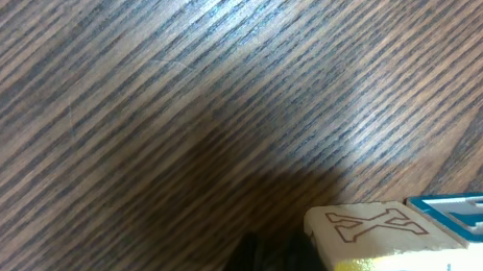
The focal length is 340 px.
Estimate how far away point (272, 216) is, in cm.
9.5
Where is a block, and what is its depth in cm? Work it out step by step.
Position in the image: (389, 254)
Endpoints: (321, 258), (459, 258)
Apparent size = 459 - 321 = 138 px
Actual size ≈ 2.8 cm
Distance from the camera = focal length * actual size / apparent size = 340 * 2.8 / 138 = 6.9 cm
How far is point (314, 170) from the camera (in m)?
0.10
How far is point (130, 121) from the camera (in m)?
0.09
